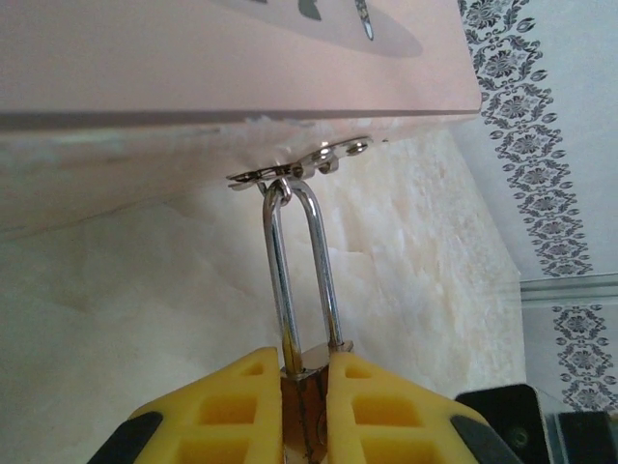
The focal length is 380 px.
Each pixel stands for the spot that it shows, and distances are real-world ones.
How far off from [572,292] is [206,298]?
2.444 feet

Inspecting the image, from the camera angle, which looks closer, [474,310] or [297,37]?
[297,37]

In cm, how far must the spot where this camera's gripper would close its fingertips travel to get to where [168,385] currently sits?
5.7

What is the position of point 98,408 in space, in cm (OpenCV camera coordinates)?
(-5.8, 4.9, 10.5)

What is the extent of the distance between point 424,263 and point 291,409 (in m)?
0.256

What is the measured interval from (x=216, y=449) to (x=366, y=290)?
0.182 meters

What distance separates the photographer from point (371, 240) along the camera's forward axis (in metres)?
0.248

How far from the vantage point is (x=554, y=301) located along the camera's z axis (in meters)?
0.689

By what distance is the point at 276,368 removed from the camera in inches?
3.19

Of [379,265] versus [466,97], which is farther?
[379,265]

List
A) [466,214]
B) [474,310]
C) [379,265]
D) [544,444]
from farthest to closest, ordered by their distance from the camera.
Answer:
[466,214] > [474,310] > [379,265] > [544,444]

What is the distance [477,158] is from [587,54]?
0.514ft

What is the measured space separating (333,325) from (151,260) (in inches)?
2.58

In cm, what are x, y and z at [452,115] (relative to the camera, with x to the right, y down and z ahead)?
(5.0, -4.0, 12.8)

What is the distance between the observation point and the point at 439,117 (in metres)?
0.119

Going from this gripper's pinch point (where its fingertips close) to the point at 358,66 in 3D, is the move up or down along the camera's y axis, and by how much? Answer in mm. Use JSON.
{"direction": "up", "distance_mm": 69}

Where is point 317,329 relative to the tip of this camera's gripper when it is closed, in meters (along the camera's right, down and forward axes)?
(0.004, 0.013, 0.095)

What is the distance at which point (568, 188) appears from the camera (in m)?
0.512

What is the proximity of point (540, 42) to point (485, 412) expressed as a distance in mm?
371

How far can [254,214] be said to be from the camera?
167 mm

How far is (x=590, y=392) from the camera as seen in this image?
587 millimetres

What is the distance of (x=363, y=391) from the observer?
0.071 m

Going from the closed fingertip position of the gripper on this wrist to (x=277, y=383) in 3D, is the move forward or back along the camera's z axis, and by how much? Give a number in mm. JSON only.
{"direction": "back", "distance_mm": 18}

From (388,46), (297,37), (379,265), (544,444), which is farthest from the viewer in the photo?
(379,265)

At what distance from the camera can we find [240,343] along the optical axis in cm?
14.9

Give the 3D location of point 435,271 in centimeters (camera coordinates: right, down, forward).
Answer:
(11.4, 3.4, 33.2)

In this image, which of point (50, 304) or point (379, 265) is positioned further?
point (379, 265)
